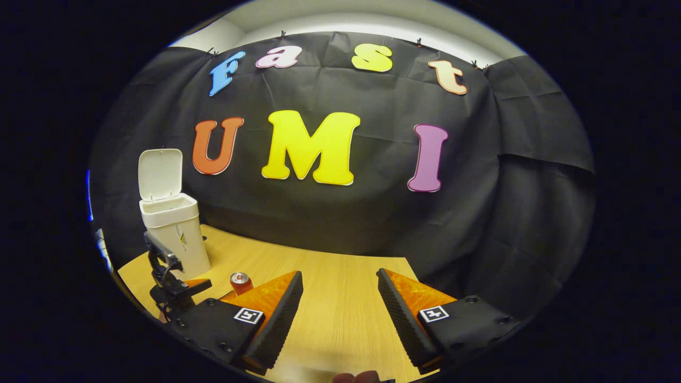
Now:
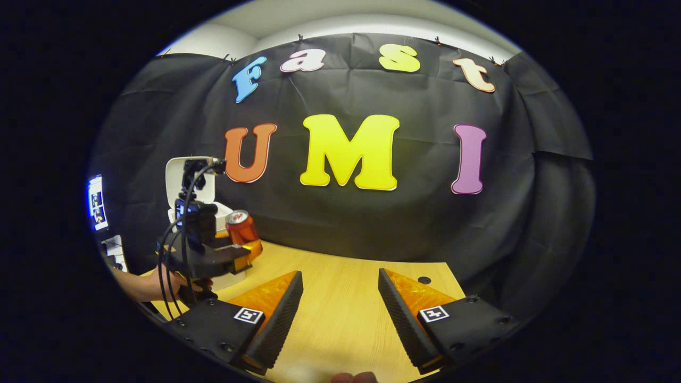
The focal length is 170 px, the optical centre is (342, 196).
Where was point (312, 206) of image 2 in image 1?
[271, 198]
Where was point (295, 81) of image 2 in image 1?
[266, 76]
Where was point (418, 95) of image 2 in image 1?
[384, 94]
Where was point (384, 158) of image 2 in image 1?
[342, 154]
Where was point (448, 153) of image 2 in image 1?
[407, 151]
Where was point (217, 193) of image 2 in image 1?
[183, 184]
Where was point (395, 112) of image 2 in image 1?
[358, 110]
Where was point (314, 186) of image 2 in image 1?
[274, 179]
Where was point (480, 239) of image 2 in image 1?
[439, 235]
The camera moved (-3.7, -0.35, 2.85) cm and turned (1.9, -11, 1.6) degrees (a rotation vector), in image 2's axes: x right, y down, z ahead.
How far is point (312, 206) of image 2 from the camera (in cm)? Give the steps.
In image 1: (271, 198)
Lens distortion: small
Without the rotation = (271, 198) rotated by (-1.9, 11, -1.6) degrees = (307, 205)
Parallax in x = 307 - 312 = -5 px, too small to triangulate
Estimated depth: about 66.4 cm
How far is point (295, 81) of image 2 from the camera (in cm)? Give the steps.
In image 1: (266, 76)
Lens distortion: too large to triangulate
Estimated depth: about 58.7 cm
